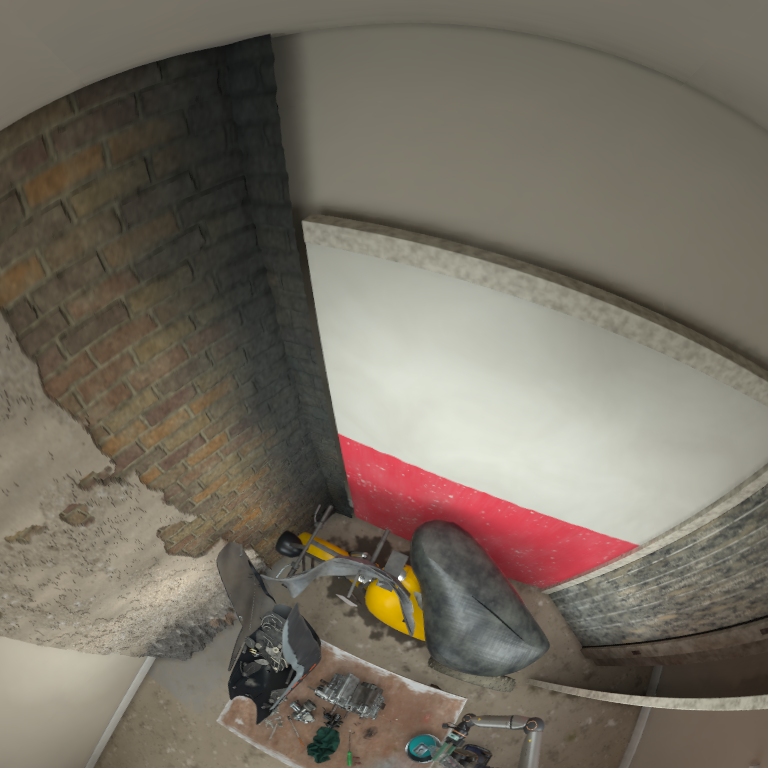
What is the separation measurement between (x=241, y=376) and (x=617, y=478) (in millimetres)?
1209

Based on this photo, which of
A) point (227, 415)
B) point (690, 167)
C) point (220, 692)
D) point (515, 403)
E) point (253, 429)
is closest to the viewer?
point (690, 167)

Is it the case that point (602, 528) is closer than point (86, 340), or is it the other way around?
point (86, 340)

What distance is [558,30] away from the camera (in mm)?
270

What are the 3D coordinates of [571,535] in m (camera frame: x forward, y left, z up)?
(1.290, -0.792, -0.640)

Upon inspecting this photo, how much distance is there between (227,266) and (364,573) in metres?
1.375

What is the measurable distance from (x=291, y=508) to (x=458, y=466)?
40.62 inches

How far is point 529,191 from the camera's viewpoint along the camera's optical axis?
57.2cm

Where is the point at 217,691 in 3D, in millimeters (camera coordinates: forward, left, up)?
(1522, 1055, -1949)

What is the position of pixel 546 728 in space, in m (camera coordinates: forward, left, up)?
(1.354, -1.020, -2.163)

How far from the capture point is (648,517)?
97.7 cm

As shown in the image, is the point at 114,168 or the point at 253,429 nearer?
the point at 114,168

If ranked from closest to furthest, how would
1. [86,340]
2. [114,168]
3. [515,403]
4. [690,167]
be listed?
[690,167] → [114,168] → [86,340] → [515,403]

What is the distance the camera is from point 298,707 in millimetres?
1105

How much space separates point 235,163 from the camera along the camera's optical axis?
25.91 inches

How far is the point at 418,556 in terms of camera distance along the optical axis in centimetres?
138.9

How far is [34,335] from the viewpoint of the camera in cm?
50.0

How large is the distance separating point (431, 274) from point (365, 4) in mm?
540

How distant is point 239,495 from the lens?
4.645ft

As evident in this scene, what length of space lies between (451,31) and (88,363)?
39.63 inches

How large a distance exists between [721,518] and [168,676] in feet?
10.009

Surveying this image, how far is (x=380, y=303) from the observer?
2.826 feet

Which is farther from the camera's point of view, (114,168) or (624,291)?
(624,291)
